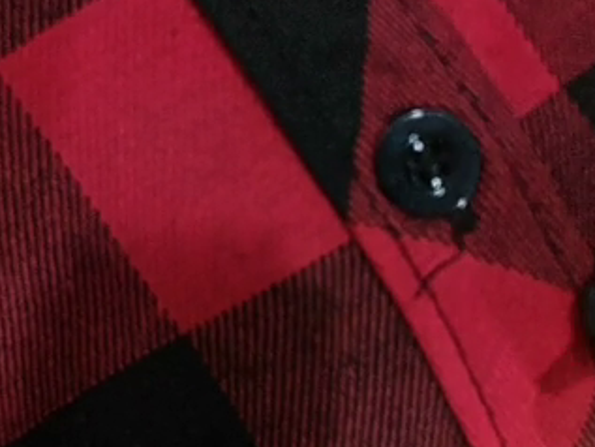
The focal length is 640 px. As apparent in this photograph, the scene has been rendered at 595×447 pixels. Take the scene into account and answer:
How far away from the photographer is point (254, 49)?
2.79 inches

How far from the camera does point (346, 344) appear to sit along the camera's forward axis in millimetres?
74

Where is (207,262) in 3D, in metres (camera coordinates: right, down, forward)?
(-0.010, 0.004, 0.073)

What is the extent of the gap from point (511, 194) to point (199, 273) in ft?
0.128

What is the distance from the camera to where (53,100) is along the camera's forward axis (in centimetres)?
7.0

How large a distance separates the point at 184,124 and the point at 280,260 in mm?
19

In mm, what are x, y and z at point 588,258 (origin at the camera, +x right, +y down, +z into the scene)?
(39, 4, 79)

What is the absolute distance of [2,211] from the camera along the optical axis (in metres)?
0.069

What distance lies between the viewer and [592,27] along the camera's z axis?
81mm

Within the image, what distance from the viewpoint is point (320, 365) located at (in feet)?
0.243

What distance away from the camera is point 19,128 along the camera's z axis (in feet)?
0.227

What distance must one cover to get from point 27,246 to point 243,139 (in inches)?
1.10

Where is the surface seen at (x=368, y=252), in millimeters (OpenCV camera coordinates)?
(8, 3, 73)

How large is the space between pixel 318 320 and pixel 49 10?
0.048 metres

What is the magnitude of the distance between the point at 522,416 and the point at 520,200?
0.092 feet

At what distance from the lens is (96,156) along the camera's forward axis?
0.232 ft

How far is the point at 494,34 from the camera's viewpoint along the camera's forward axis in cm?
7.7
